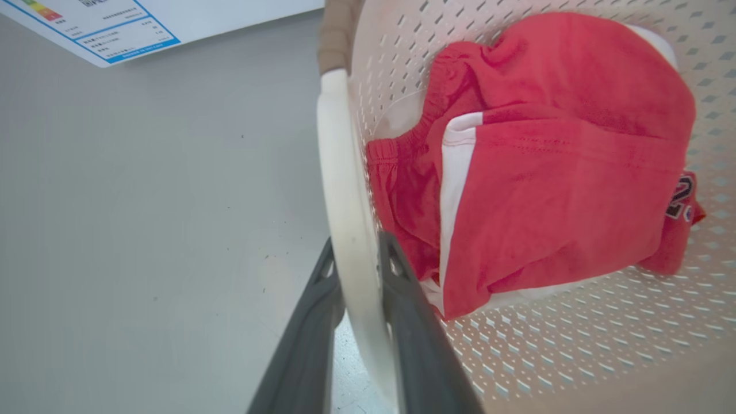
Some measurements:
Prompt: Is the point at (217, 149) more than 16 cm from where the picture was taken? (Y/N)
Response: Y.

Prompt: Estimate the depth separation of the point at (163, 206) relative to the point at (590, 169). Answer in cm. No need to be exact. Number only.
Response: 9

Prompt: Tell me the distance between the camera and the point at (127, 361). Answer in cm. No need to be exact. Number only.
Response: 24

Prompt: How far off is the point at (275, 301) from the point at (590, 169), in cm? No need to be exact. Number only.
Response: 24

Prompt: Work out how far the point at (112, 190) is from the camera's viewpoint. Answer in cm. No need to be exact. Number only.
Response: 24

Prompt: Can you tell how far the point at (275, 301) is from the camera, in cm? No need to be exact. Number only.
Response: 24

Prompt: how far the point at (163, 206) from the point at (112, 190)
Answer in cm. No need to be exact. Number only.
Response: 5

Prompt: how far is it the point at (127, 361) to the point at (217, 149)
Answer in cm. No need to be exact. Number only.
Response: 20

